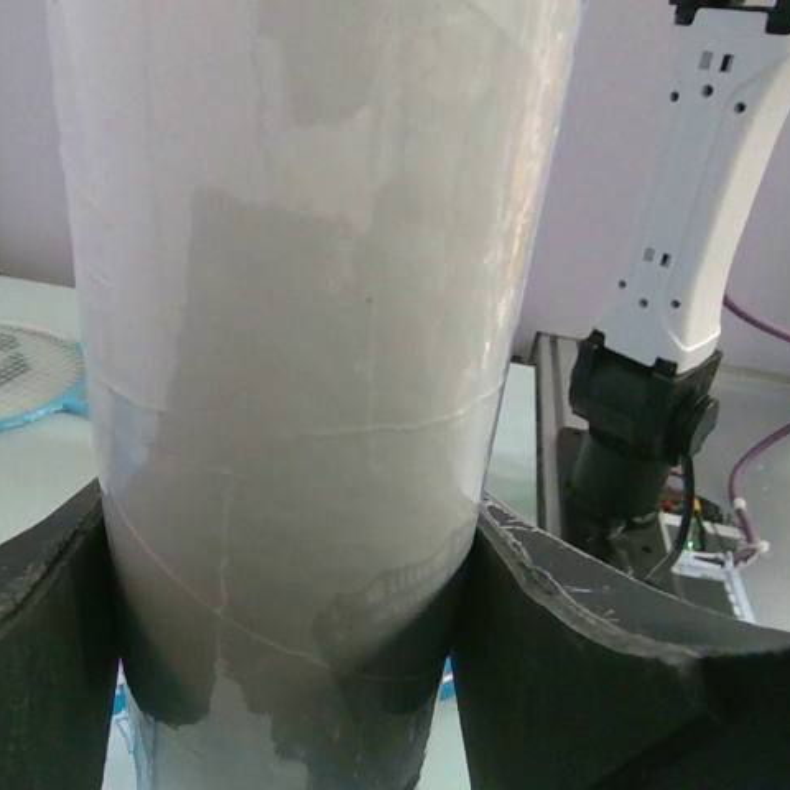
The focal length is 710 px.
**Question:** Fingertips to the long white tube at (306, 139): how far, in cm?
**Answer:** 9.3 cm.

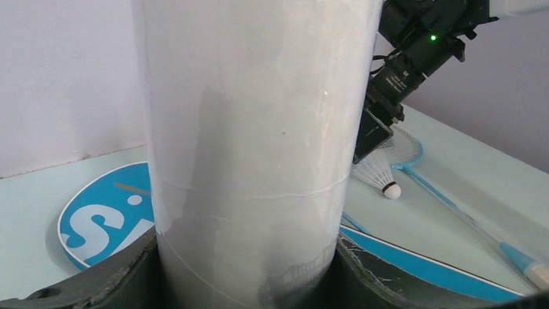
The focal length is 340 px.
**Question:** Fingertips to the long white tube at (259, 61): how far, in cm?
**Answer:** 9.4 cm.

